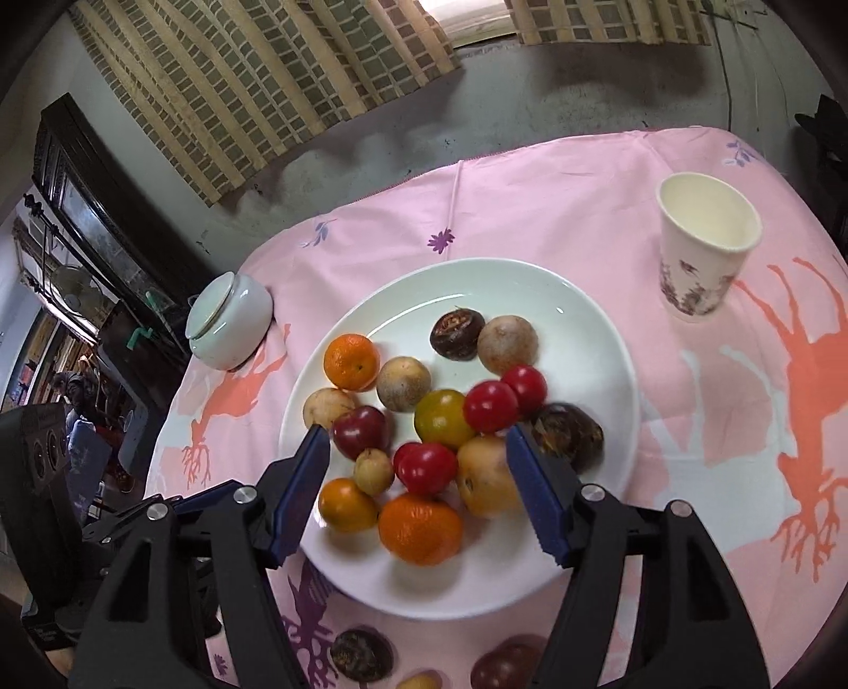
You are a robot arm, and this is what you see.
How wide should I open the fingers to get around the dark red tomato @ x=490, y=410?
I'd estimate 3.0 cm.
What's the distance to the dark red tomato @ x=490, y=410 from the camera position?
The dark red tomato @ x=490, y=410 sits about 16.2 cm away.
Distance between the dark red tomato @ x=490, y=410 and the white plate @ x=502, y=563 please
Straight line: 9.1 cm.
